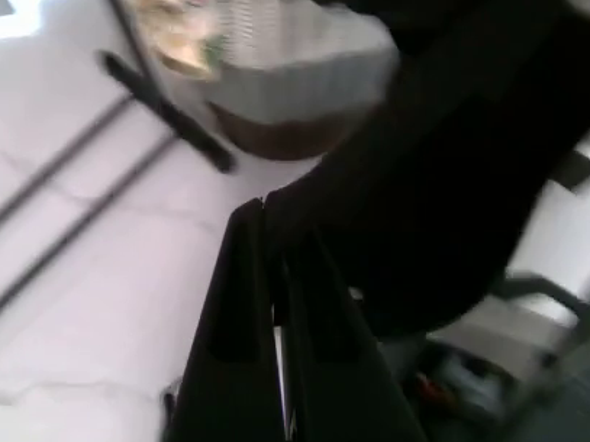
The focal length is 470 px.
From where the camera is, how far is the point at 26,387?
755mm

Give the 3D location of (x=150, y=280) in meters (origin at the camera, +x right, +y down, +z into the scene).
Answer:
(-0.264, 0.108, 0.835)

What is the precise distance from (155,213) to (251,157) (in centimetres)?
21.5

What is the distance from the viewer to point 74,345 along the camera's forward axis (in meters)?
0.79

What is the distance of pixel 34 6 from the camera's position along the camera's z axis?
1.06 meters

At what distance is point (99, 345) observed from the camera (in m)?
0.79

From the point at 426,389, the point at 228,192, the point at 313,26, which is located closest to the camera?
the point at 313,26

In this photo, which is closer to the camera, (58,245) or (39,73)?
(58,245)

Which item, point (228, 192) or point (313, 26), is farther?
point (228, 192)

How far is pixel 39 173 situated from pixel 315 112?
57.2 cm

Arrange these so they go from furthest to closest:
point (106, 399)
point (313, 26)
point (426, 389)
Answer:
point (106, 399)
point (426, 389)
point (313, 26)

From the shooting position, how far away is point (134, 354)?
787 mm

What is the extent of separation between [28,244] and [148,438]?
16.94 inches

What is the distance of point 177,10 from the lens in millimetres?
500

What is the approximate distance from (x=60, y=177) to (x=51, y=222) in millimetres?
97

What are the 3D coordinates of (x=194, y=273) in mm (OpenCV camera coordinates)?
(-182, 95, 844)

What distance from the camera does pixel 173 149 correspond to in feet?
3.05

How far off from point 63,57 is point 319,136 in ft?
2.06

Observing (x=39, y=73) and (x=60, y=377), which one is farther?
(x=39, y=73)

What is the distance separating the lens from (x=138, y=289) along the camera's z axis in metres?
0.83

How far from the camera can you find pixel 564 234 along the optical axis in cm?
86.0

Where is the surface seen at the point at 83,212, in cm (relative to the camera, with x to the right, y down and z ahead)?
(-41.2, -1.7, 87.7)

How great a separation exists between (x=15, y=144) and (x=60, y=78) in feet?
0.59
